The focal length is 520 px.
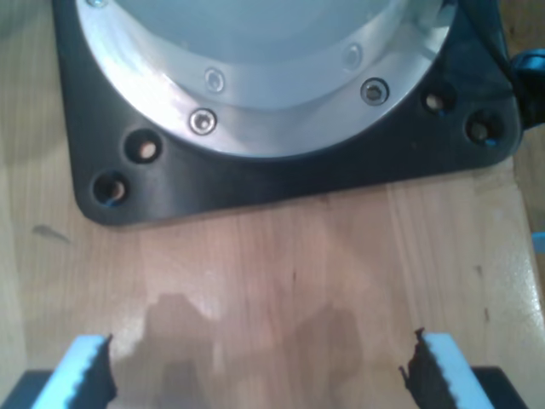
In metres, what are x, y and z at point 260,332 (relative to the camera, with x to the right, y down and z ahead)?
(-0.004, 0.041, 0.171)

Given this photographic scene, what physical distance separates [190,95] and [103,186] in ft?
0.162

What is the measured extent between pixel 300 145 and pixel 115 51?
2.54 inches

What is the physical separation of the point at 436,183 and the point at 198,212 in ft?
0.259

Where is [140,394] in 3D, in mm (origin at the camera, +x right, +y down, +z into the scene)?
(-43, 61, 171)

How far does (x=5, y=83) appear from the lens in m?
0.182

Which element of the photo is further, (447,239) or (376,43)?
(447,239)

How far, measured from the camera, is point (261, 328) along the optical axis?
171mm

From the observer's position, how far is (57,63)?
182 millimetres

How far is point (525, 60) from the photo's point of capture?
16.9 cm

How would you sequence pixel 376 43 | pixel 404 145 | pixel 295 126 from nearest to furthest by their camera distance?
1. pixel 376 43
2. pixel 295 126
3. pixel 404 145

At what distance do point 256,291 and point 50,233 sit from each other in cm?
7.2

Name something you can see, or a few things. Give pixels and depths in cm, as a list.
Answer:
- black base plate [281,182]: 15.8 cm

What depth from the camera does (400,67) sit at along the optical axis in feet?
0.461

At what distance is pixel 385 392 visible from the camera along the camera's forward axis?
0.548 feet

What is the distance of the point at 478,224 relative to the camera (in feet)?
0.557

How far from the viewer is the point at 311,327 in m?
0.170

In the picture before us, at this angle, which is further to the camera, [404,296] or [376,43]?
[404,296]
